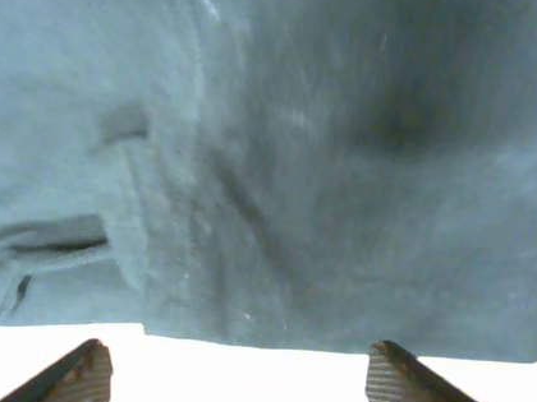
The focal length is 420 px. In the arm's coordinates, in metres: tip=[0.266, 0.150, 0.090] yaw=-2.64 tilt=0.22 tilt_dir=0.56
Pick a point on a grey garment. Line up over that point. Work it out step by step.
Grey garment: pixel (297, 152)
Where the gripper would land: (286, 198)
Offset right in the picture ≈ 0.003 m
Offset up in the picture ≈ 0.021 m
Picture right, in the arm's axes = (cos(yaw), sin(yaw)) = (cos(-2.64), sin(-2.64)) = (-0.877, -0.481)
Picture up, in the arm's axes = (-sin(yaw), cos(yaw)) = (0.481, -0.877)
Move = offset right * picture right + offset up * picture up = 0.003 * (-0.877, -0.481) + 0.021 * (0.481, -0.877) = (0.007, -0.020) m
Target = tip + move = (0.266, 0.150) + (0.007, -0.020) = (0.273, 0.130) m
Length of the move = sqrt(0.007^2 + (-0.020)^2) = 0.021 m
Lined up to begin with (within 0.02 m)? 0.021 >= 0.02, so no
